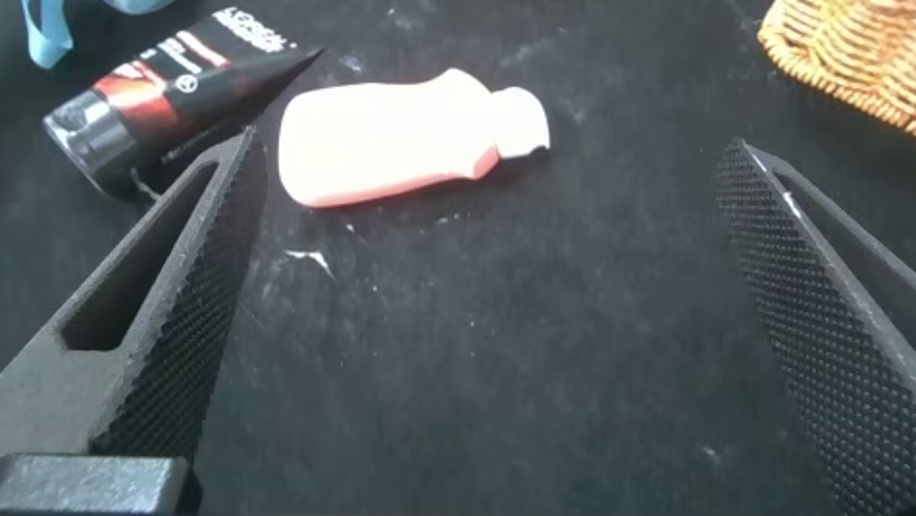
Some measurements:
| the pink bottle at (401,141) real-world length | 0.119 metres |
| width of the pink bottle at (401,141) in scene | 0.048 metres |
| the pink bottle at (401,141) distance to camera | 0.264 metres |
